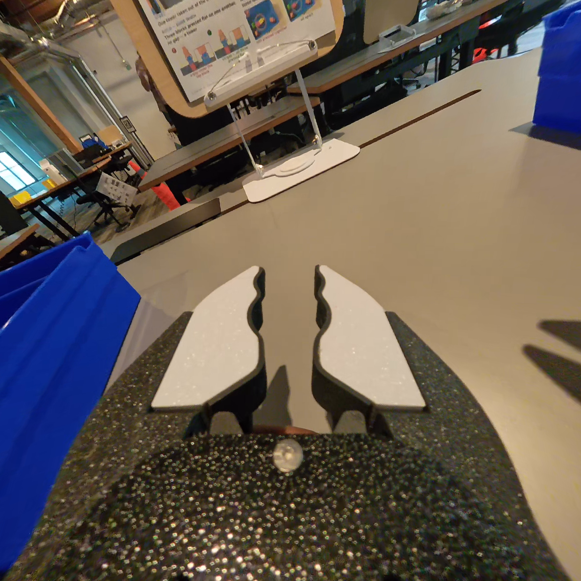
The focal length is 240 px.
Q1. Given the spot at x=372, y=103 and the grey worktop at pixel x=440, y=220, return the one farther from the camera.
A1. spot at x=372, y=103

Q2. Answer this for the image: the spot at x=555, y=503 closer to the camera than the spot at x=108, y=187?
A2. Yes

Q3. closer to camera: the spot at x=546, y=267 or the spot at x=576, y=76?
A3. spot at x=546, y=267

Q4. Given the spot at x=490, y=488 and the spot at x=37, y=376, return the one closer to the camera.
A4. spot at x=490, y=488

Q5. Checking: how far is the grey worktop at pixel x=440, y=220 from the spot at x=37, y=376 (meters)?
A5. 0.382

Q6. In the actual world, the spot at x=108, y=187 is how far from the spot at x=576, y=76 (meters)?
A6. 4.542

